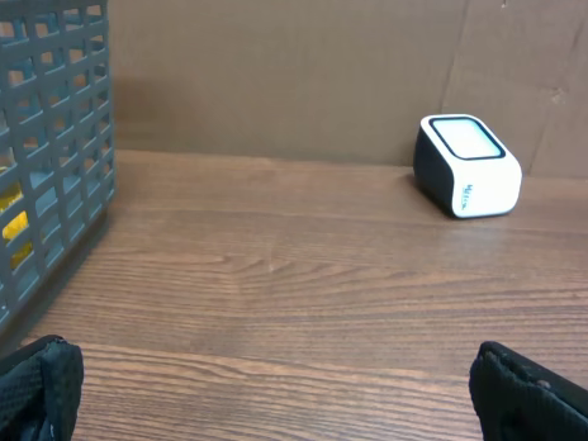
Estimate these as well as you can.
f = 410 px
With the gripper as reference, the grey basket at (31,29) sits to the left.
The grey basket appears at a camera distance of two hundred forty-eight millimetres.
